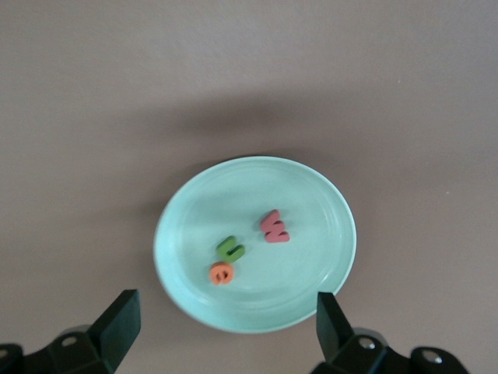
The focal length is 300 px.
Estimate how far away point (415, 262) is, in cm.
34.2
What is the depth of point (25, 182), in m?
0.283
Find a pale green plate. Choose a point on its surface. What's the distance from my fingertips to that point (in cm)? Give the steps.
Where the fingertips would meet: at (231, 298), depth ~ 16.4 cm
Pale green plate: at (311, 273), depth ~ 32.4 cm
Forward = object depth - fingertip depth = 32.4 - 16.4 = 16.0 cm
Right of the fingertips ~ 7.6 cm
Down from the fingertips ~ 3.2 cm
Total distance = sqrt(forward**2 + right**2 + down**2) = sqrt(16.0**2 + 7.6**2 + 3.2**2) = 18.0 cm
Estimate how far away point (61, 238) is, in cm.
30.4
